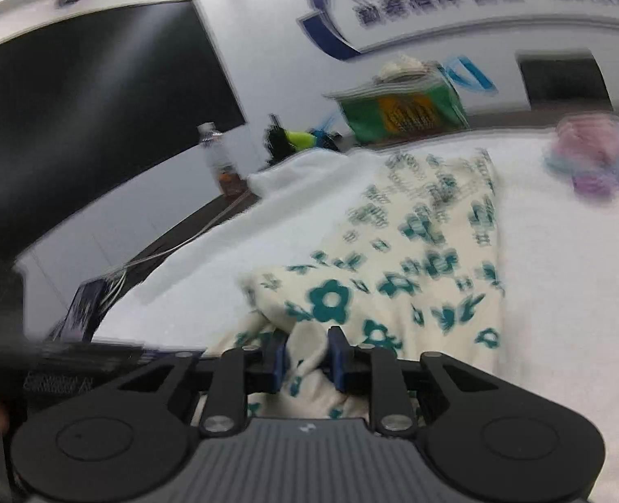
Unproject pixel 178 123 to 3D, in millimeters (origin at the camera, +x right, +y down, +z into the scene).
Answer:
(-986, -977, 2017)

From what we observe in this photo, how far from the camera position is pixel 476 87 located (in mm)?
644

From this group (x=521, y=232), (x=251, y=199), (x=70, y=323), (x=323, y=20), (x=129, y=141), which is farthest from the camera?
(x=323, y=20)

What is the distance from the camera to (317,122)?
282.7 centimetres

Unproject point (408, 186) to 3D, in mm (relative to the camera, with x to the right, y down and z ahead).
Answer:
(109, -73, 321)

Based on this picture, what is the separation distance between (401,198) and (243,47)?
301.8 centimetres

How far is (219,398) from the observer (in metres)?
0.064

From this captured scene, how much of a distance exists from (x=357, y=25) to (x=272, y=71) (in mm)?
1000

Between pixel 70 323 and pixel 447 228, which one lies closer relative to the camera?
pixel 447 228

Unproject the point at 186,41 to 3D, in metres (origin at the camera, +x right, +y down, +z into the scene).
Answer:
(-1.038, -1.789, 1.979)

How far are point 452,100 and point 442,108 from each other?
42 millimetres

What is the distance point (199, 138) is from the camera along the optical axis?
2174 mm

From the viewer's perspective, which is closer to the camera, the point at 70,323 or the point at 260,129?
the point at 70,323

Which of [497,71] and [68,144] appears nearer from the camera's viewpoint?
[68,144]

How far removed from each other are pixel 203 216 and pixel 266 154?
7.207 ft

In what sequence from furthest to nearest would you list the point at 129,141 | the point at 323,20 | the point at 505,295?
1. the point at 323,20
2. the point at 129,141
3. the point at 505,295

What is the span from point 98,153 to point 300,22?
2105mm

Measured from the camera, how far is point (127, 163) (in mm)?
1723

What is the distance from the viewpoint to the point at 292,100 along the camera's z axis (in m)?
2.811

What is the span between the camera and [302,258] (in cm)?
32.3

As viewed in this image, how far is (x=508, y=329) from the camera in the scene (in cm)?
15.1

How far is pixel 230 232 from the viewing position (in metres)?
0.441

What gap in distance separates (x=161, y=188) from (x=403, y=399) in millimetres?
2205
